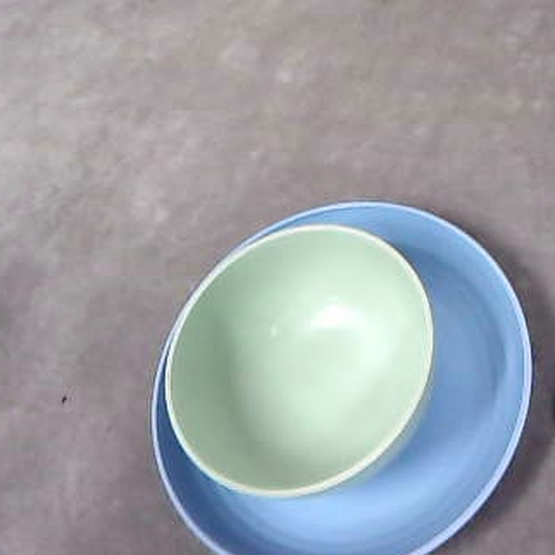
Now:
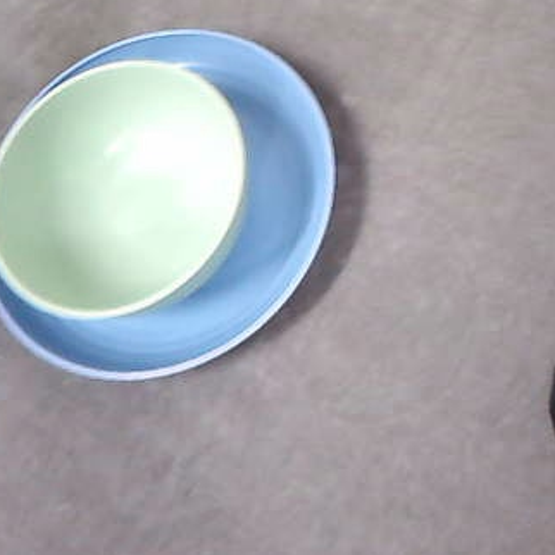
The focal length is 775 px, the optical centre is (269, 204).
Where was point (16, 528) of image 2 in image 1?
out of view
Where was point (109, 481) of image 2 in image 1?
out of view
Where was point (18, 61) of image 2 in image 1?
[41, 252]
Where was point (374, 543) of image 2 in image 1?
out of view
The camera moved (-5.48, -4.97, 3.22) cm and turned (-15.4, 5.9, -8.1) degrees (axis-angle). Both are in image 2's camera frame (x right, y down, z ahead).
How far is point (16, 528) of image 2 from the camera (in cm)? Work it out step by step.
In image 1: out of view, so can't triangulate
Estimated depth ≈ 38.7 cm
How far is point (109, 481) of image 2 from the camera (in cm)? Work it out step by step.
In image 1: out of view, so can't triangulate
Estimated depth ≈ 38.4 cm
